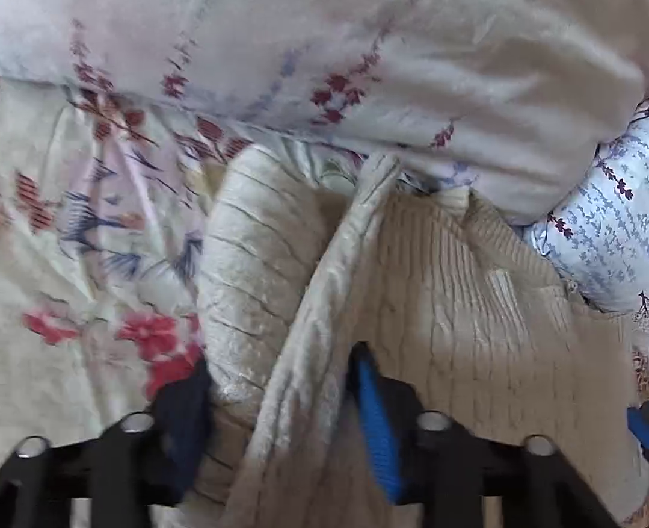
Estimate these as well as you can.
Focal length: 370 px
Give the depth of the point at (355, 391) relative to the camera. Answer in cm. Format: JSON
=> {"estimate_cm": 10.7}
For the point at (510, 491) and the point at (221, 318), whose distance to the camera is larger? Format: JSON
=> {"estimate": "point at (221, 318)"}
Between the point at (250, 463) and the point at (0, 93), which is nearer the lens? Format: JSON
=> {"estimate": "point at (250, 463)"}
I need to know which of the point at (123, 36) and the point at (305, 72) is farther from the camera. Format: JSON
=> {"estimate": "point at (305, 72)"}
